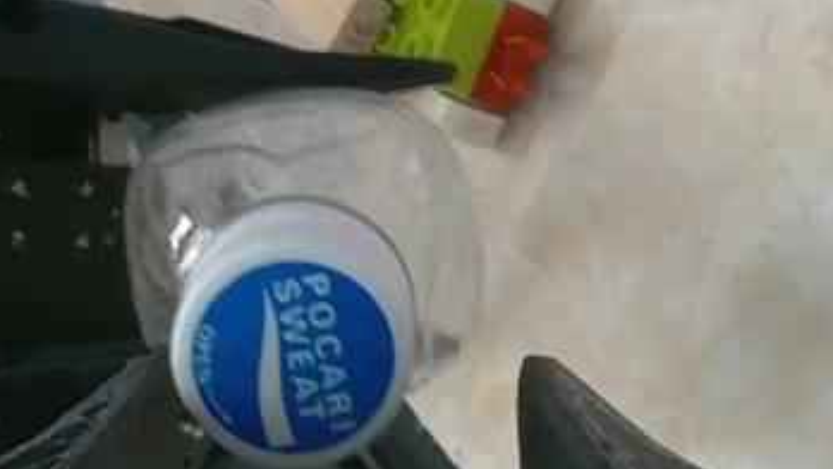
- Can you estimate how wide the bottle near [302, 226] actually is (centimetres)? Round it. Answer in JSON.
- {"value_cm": 6}
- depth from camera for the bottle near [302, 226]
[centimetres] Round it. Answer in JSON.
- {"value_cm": 13}
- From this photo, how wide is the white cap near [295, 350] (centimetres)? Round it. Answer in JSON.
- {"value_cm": 3}
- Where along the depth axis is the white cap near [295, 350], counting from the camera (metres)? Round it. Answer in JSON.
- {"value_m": 0.12}
